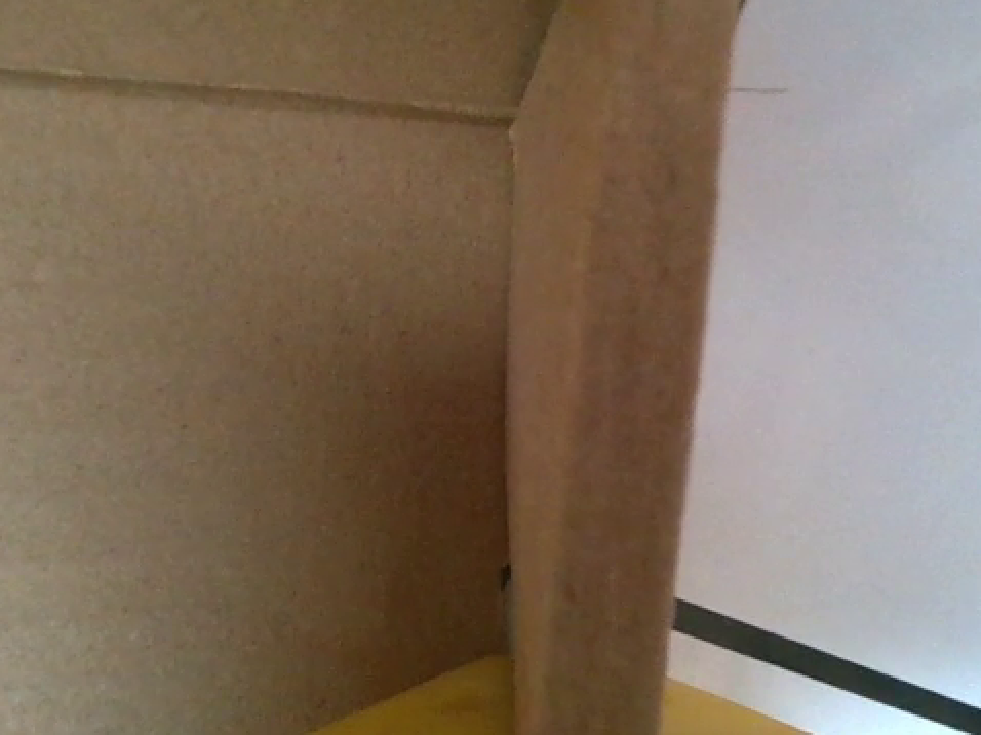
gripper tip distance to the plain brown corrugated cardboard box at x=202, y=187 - 6.7 cm
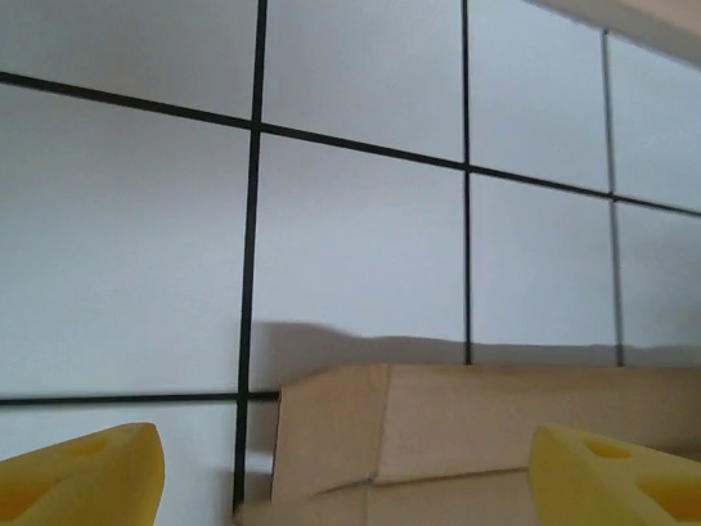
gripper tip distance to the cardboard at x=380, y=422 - 11.2 cm
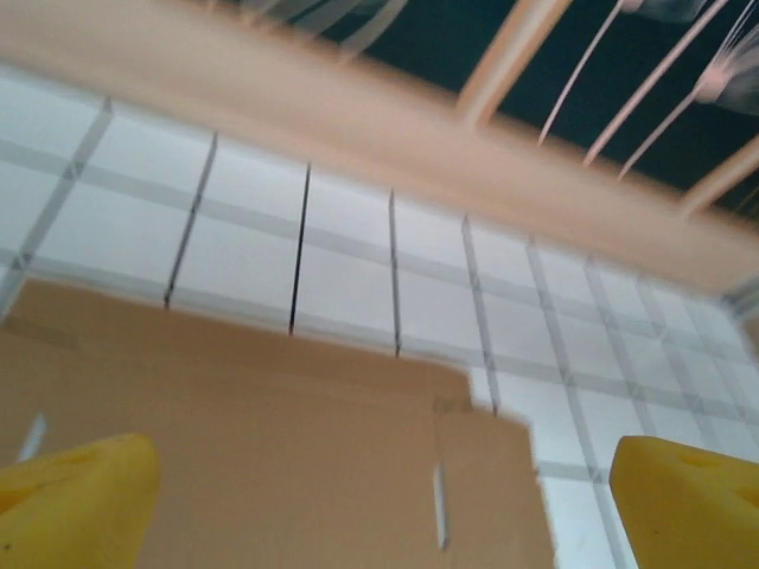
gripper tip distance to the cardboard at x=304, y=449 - 26.5 cm
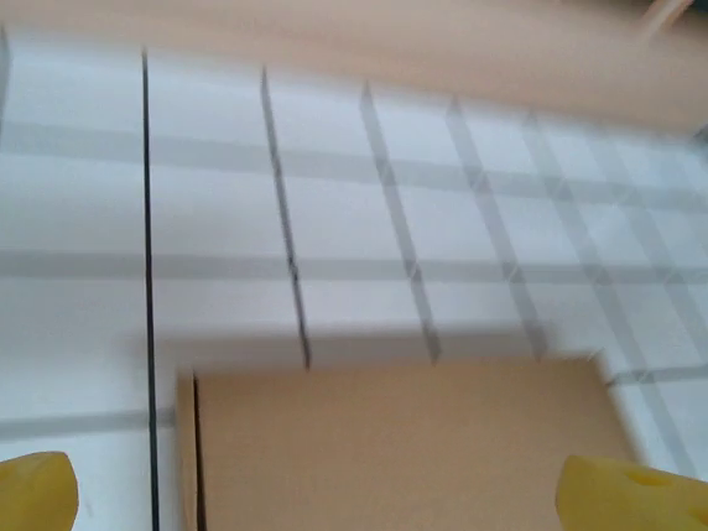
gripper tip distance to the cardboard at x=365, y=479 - 17.5 cm
